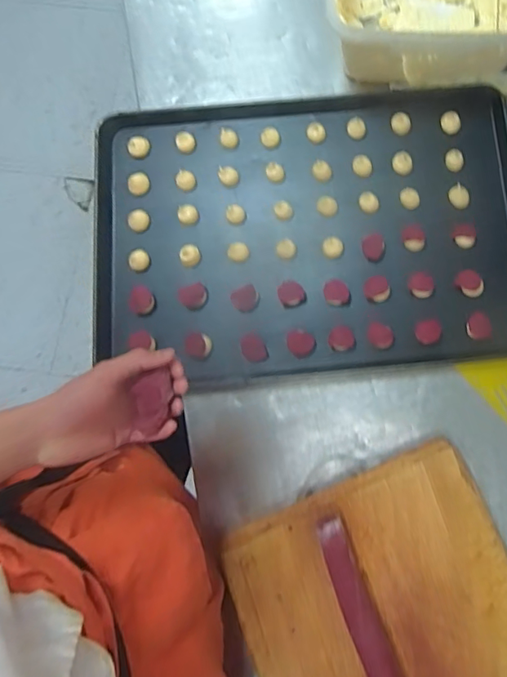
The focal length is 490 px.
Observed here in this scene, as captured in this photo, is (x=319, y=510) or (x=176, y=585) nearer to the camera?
(x=176, y=585)

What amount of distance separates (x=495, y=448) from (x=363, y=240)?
335 millimetres

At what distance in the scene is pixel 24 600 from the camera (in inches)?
18.19

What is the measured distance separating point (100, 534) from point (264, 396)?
0.806 feet

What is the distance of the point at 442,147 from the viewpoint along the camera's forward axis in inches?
25.79

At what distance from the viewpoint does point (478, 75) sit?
2.003 feet

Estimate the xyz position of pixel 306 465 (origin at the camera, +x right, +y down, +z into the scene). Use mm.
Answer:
(84, 161, 684)

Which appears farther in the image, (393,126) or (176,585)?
(393,126)

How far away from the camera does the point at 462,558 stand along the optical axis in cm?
60.2

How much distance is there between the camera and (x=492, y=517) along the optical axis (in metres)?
0.617

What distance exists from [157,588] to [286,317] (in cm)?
33.6

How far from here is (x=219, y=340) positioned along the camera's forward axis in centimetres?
71.6

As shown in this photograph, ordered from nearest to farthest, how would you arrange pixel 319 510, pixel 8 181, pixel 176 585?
pixel 176 585, pixel 319 510, pixel 8 181

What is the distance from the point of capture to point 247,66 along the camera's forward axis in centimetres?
75.3

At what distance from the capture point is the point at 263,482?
2.288 feet

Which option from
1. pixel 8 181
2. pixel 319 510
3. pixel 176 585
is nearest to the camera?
pixel 176 585

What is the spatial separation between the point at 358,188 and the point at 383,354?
0.803 feet

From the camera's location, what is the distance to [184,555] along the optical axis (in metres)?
0.578

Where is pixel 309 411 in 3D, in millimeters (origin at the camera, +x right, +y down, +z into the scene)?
(88, 93, 693)

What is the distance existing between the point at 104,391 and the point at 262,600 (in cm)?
34.9

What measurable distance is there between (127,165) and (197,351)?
295 mm

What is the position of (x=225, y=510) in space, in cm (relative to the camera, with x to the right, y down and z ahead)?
(-1.9, 21.5, 70.2)
